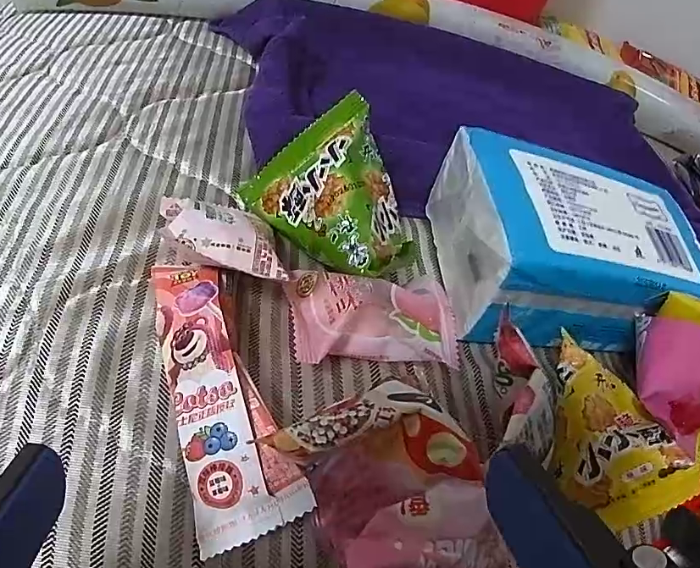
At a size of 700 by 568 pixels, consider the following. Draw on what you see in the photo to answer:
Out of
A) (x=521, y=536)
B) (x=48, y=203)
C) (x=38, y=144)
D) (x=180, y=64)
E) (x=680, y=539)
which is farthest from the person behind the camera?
(x=180, y=64)

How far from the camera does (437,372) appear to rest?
0.699 feet

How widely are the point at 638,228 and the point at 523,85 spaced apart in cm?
24.5

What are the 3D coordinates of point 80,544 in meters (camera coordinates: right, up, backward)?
(-0.081, -0.081, -0.130)

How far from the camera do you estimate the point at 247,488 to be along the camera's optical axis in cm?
13.5

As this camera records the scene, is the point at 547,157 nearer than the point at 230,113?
Yes

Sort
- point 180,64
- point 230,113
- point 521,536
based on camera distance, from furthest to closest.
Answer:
point 180,64 > point 230,113 > point 521,536

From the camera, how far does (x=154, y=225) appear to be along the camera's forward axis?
22.5cm

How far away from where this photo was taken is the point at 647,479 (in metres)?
0.151

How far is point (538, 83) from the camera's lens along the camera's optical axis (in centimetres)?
43.1

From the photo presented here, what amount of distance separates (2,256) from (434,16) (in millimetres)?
375

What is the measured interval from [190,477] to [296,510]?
3.5 cm

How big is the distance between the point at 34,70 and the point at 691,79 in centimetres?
77.2

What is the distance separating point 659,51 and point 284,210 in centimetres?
68.4

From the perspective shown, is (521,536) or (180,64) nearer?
(521,536)

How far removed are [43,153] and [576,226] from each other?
0.876ft

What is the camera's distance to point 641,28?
1.883ft

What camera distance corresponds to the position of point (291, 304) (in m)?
0.196

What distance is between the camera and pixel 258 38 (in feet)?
1.053

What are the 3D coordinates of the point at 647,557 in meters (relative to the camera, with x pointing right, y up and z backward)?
(0.053, -0.046, -0.070)

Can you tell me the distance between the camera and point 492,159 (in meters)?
0.226

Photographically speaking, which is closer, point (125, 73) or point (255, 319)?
point (255, 319)

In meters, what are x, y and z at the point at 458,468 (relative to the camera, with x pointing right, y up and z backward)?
(0.029, -0.047, -0.126)
